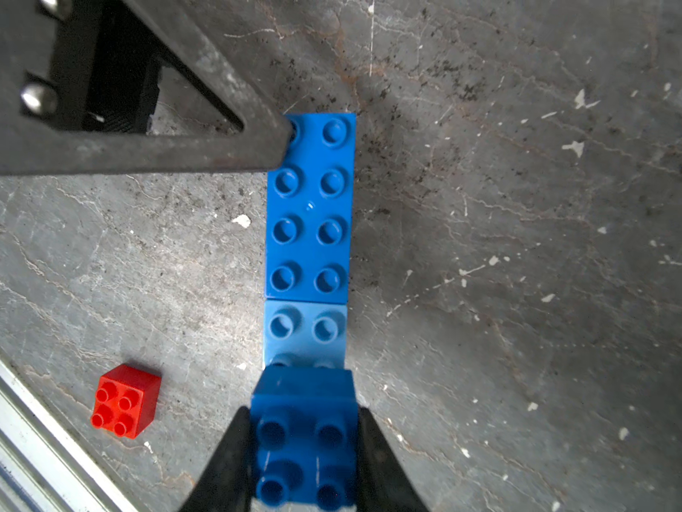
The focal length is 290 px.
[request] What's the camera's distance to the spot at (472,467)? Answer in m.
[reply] Around 0.191 metres
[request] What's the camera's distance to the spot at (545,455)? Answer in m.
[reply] Around 0.191 metres
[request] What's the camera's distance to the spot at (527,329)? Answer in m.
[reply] Around 0.186 metres
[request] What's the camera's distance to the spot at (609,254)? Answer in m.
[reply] Around 0.184 metres
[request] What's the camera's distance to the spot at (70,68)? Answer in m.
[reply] Around 0.069 metres
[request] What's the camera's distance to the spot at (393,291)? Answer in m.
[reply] Around 0.184 metres
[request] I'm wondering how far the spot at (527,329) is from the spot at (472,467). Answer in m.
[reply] Around 0.089 metres
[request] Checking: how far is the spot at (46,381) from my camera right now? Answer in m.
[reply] Around 0.187 metres
